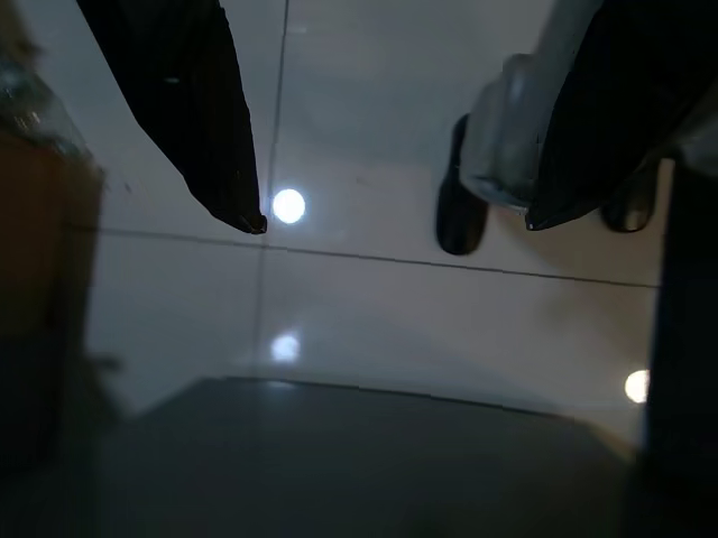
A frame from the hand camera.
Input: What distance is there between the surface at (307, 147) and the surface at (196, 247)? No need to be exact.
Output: Approximately 199 millimetres.
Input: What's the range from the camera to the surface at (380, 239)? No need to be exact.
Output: Approximately 584 millimetres.
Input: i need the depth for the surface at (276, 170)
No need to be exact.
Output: Approximately 586 millimetres.
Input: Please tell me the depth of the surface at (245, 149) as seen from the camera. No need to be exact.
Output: Approximately 94 millimetres.
